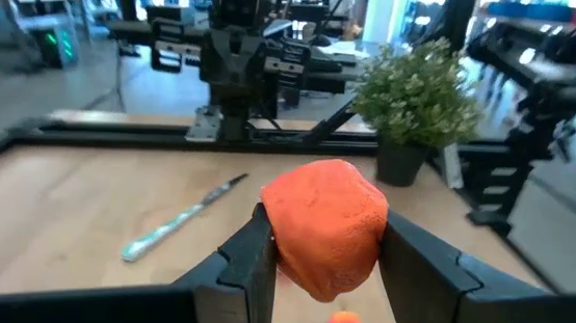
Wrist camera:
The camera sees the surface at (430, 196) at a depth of 20.3 inches.
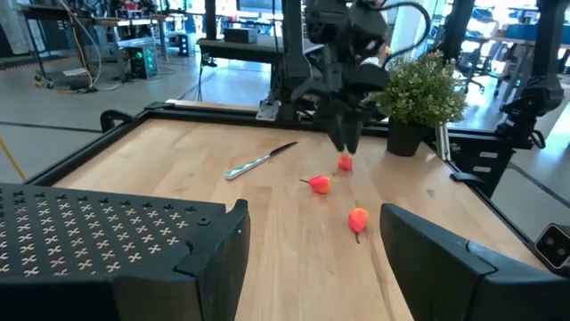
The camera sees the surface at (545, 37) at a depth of 25.9 inches.
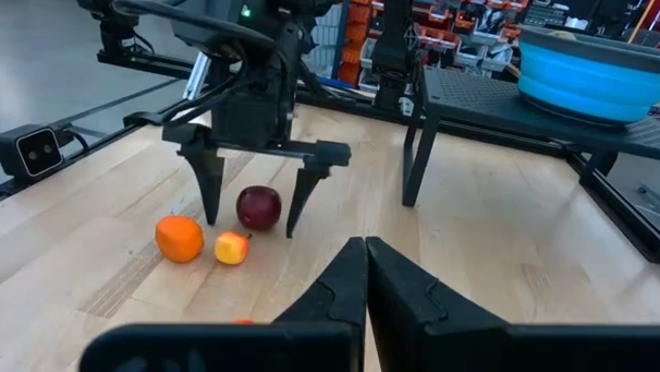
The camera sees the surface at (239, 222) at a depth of 14.9 inches.
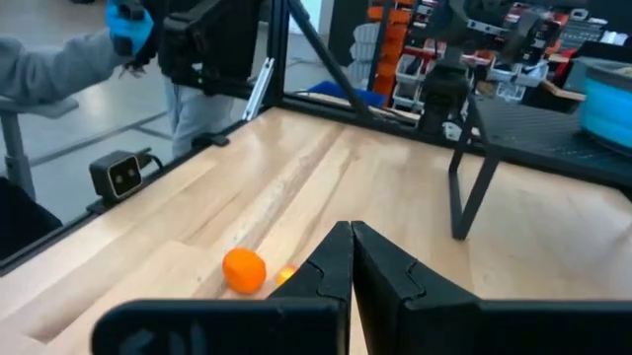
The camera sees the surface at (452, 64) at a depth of 24.7 inches.
